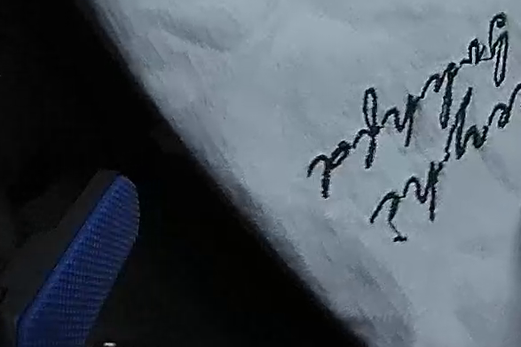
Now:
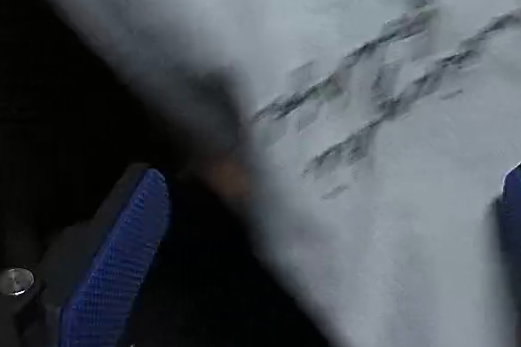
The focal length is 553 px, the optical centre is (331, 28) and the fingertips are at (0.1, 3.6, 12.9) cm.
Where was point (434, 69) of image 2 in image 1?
[516, 88]
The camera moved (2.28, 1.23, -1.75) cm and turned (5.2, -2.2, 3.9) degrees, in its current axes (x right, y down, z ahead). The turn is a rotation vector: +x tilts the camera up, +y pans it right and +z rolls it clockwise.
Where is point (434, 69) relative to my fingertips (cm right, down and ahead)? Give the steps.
Match in image 1: (516, 88)
Lens distortion: small
Without the rotation = (516, 88) rotated by (-5.2, 2.2, -3.9) degrees = (548, 127)
Parallax in x = 548 − 434 = 114 px
Pixels from centre = 548 − 331 = 217 px
Depth = (focal length × move right − pixels from centre × move ahead) ÷ parallax = (553 × 2.28 − 217 × (-1.75)) ÷ 114 = (1260.84 − (-379.75)) ÷ 114 = 1640.59 ÷ 114 = 14.4 cm
Right of the camera = (x − centre x) × depth ÷ focal length = (434 − 331) × 14.4 ÷ 553 = 2.7 cm
Down from the camera = (y − centre y) × depth ÷ focal length = (69 − 28) × 14.4 ÷ 553 = 1.1 cm
Offset = (right, down, depth) − fingertips = (2.7, 1.1, 14.4) − (0.1, 3.6, 12.9) = (2.6, -2.5, 1.5) cm
If I closed now, would that point be between the fingertips? no
